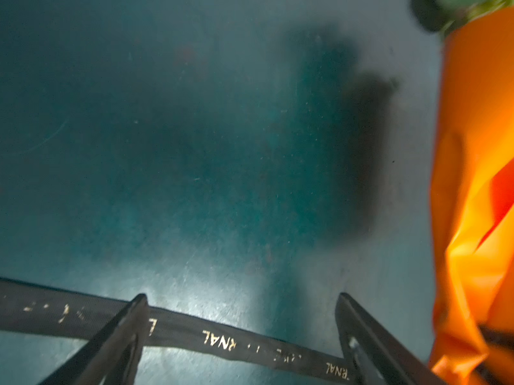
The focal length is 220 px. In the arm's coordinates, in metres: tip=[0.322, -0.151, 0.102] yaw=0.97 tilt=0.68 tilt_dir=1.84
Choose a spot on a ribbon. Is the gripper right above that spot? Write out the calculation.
Ribbon: pixel (220, 340)
Spot straight below the gripper: (188, 257)
Offset right in the picture: about 0.028 m
Offset up in the picture: about -0.071 m
Picture right, in the arm's axes = (cos(yaw), sin(yaw)) = (cos(0.97), sin(0.97)) = (0.565, 0.825)
Picture up, in the arm's axes = (-sin(yaw), cos(yaw)) = (-0.825, 0.565)
Move = offset right * picture right + offset up * picture up = 0.028 * (0.565, 0.825) + (-0.071) * (-0.825, 0.565) = (0.074, -0.017) m
Target = tip + move = (0.322, -0.151) + (0.074, -0.017) = (0.396, -0.168) m
Distance to move = sqrt(0.074^2 + (-0.017)^2) = 0.076 m
Lined up (within 0.02 m)? 0.076 >= 0.02, so no
